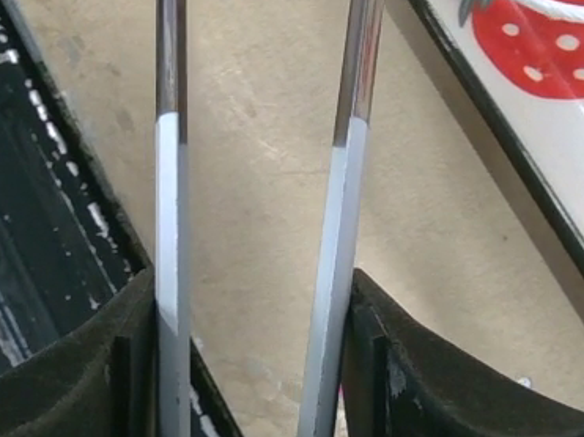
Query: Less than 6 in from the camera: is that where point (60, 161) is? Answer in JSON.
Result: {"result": false}
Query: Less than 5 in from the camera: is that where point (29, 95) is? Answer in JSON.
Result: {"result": false}
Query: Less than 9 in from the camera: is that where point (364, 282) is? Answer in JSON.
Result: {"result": true}
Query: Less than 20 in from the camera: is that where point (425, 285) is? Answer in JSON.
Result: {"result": true}
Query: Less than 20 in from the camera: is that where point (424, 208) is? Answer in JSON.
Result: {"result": true}
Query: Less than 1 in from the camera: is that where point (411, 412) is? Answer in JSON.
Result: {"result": false}
